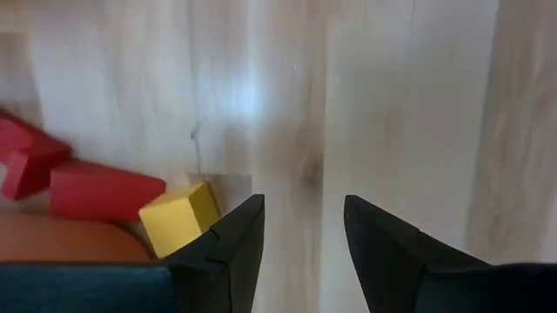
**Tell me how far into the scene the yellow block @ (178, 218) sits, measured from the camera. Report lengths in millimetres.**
Approximately 150 millimetres

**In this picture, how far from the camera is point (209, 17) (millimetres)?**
Approximately 154 millimetres

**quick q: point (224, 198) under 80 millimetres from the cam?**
No

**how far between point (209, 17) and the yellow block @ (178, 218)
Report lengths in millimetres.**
Approximately 111 millimetres

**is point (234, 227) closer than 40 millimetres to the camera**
No

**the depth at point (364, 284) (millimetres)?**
Approximately 88 millimetres

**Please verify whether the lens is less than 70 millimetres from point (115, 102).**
No

